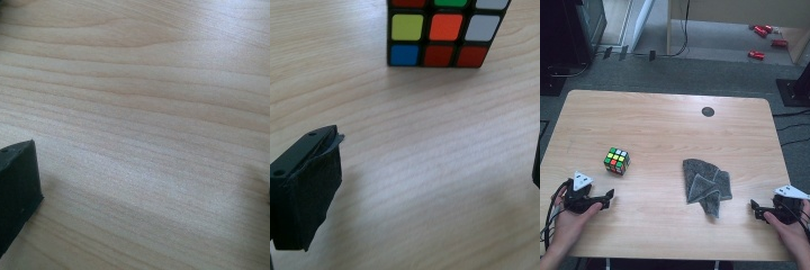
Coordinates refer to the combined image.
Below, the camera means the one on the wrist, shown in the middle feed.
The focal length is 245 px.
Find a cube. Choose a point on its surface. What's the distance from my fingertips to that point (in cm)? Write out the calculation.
Where the fingertips would meet: at (433, 151), depth ≈ 11.4 cm
Cube: at (445, 31), depth ≈ 12.5 cm
Forward = object depth - fingertip depth = 12.5 - 11.4 = 1.1 cm
Right of the fingertips ≈ 0.7 cm
Down from the fingertips ≈ -6.0 cm
Straight-line distance = √(forward² + right² + down²) = √(1.1² + 0.7² + (-6.0)²) = 6.1 cm
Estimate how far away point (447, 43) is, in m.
0.131
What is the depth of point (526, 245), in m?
0.102
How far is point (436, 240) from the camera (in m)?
0.101
